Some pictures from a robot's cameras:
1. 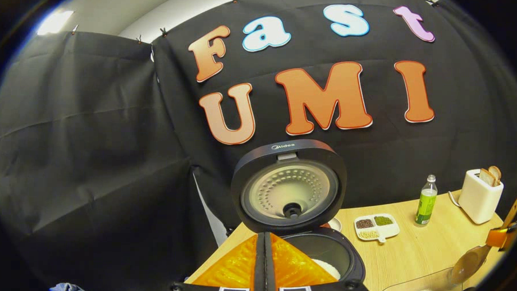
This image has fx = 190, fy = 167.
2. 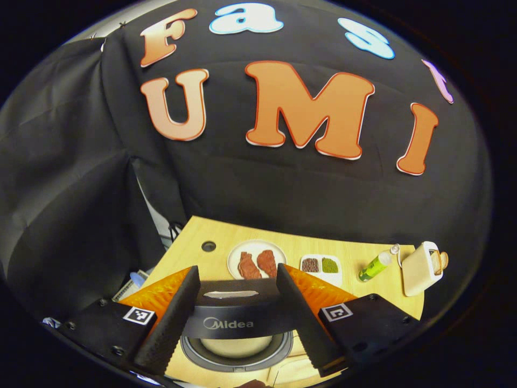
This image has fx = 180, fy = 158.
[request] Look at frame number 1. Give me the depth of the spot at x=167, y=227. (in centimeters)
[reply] 83 cm
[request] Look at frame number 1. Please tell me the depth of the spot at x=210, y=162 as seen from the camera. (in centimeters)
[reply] 111 cm
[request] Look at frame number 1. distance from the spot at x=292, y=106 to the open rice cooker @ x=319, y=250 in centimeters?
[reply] 61 cm
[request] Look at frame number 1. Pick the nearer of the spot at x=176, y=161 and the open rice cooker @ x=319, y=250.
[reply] the open rice cooker @ x=319, y=250
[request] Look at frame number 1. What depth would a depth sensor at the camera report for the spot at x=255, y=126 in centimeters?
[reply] 84 cm
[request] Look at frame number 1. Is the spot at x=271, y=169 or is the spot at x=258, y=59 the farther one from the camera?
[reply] the spot at x=258, y=59
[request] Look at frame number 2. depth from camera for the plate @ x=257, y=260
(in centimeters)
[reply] 57 cm
